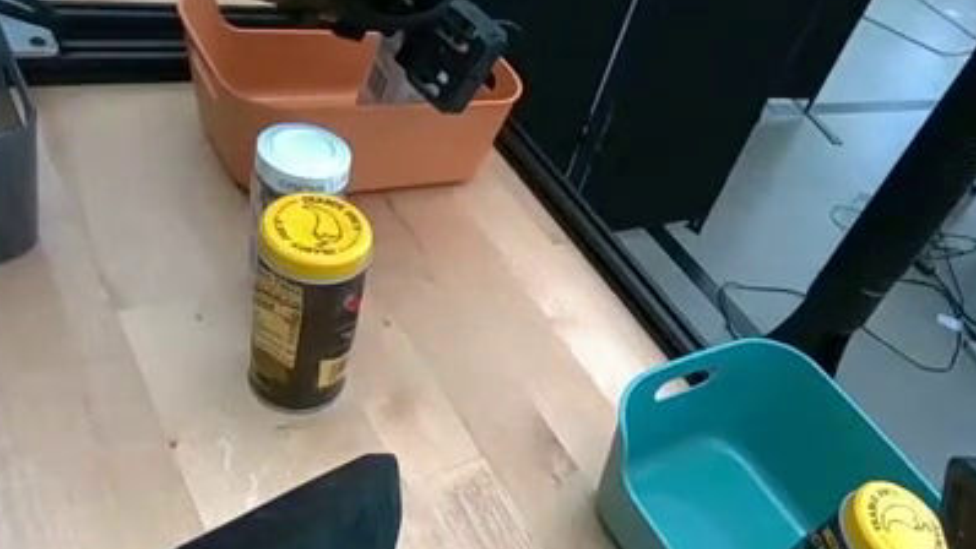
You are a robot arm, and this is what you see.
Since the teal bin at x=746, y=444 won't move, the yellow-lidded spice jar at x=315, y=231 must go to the right in the image to meet it.
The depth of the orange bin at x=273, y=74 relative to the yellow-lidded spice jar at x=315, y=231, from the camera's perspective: farther.
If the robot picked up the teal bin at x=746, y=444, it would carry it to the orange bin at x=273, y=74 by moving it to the left in the frame.
